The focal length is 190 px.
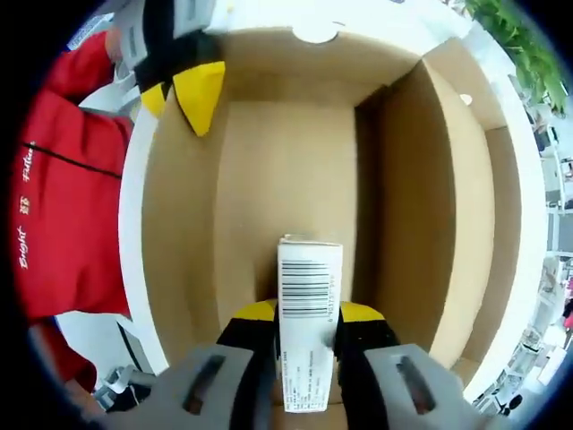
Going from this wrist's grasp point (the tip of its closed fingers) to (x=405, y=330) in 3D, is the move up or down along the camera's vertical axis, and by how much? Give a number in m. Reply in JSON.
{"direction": "down", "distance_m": 0.022}

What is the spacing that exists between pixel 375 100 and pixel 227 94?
0.139 meters

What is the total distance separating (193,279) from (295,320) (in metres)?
0.085

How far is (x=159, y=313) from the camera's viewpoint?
0.072 m

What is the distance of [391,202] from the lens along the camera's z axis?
13.9 centimetres

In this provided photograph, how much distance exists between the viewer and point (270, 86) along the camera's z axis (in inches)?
5.24

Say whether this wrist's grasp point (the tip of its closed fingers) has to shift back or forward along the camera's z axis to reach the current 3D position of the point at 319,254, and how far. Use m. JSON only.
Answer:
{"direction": "back", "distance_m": 0.048}

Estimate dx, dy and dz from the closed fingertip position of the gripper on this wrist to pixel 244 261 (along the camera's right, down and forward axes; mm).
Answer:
(-60, -19, 27)

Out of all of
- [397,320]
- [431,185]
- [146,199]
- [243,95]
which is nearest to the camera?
[146,199]

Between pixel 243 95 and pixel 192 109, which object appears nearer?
pixel 192 109

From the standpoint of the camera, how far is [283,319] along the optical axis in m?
0.077

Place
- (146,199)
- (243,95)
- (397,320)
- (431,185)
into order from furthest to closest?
(243,95) > (397,320) > (431,185) > (146,199)

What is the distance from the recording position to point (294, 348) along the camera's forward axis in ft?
0.252

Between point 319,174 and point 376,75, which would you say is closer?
point 376,75

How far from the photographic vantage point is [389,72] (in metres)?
0.097

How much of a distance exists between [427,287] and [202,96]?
0.557 feet

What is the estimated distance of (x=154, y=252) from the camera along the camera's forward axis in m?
0.075

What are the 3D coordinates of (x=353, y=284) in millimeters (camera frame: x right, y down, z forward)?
(47, 60, 161)

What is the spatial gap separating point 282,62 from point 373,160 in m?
0.118

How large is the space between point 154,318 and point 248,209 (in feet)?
0.369

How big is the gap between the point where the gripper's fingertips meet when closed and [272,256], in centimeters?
5.1

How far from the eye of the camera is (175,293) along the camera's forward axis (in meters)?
0.091

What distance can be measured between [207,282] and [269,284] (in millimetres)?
54

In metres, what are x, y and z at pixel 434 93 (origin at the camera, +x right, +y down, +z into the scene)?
(0.083, -0.078, 0.076)

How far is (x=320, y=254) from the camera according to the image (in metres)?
0.080

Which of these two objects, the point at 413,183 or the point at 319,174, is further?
the point at 319,174

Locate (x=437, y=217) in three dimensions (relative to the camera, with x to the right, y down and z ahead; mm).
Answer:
(76, -1, 86)
